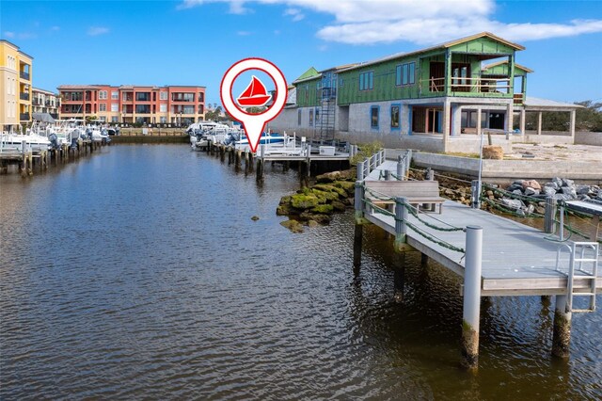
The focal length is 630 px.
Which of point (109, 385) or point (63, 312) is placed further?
point (63, 312)

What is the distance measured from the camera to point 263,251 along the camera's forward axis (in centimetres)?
2253

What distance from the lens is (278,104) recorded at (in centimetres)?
677

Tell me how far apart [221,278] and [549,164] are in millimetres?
21477

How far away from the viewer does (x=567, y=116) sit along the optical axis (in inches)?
2842

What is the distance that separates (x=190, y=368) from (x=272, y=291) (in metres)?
5.31

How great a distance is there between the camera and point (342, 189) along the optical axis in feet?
112

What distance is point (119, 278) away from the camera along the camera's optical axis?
1880 centimetres

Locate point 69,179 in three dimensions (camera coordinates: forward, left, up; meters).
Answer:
(47.59, 17.55, 1.60)

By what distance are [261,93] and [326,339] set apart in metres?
8.26

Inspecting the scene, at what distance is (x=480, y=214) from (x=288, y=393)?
10271 mm

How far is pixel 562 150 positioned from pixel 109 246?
3526 centimetres

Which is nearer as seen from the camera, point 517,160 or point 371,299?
point 371,299

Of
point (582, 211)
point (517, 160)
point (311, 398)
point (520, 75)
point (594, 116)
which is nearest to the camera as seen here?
point (311, 398)

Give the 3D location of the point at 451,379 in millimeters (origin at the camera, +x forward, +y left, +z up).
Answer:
(12062, -2877, -3437)

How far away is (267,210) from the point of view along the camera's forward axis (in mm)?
32531

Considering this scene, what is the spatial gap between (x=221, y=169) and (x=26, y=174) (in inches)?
668

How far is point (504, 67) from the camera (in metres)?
50.8

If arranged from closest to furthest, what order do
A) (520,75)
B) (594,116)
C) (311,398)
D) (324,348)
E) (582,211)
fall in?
(311,398), (324,348), (582,211), (520,75), (594,116)

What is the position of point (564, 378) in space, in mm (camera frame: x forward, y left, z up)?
(12180, -5109, -3452)

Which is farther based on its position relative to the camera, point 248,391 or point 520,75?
point 520,75

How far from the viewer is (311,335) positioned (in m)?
14.3

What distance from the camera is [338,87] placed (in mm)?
60812
